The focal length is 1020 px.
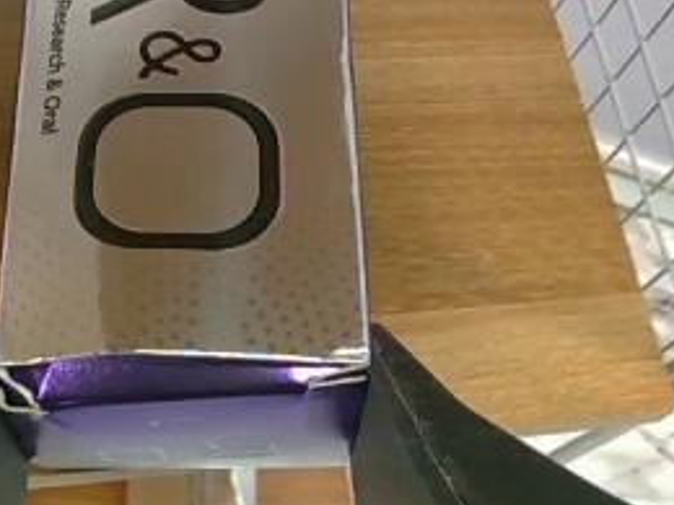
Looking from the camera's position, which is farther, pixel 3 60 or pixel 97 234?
pixel 3 60

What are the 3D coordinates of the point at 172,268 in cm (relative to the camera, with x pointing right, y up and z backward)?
(-2.0, -0.2, -12.2)

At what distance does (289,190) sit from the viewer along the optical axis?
12.8 centimetres

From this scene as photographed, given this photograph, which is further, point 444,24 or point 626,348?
point 444,24

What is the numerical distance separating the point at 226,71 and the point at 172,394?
44mm

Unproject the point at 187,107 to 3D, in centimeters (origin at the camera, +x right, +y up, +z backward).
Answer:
(-2.0, 1.9, -13.1)

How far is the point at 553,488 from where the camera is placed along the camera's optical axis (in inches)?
3.48

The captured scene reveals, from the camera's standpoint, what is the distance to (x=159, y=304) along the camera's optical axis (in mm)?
120

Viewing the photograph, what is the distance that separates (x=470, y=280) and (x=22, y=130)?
0.287ft

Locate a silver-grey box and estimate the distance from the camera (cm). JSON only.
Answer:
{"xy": [190, 1], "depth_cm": 13.9}

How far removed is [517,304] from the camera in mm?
184

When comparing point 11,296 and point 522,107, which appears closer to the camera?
point 11,296

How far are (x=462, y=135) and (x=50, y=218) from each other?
0.096 m

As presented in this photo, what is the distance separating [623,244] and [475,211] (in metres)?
0.028

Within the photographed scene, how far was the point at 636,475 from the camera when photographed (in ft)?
1.481

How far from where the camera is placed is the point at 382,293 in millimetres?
180

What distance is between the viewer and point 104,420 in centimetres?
12.3

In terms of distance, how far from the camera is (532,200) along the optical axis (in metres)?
0.193
